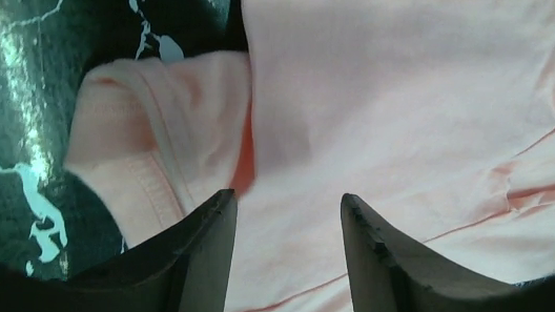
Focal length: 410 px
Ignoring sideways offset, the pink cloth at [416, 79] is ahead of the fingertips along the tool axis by 6.3 cm.
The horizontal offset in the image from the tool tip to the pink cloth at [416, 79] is 5.8 cm right.
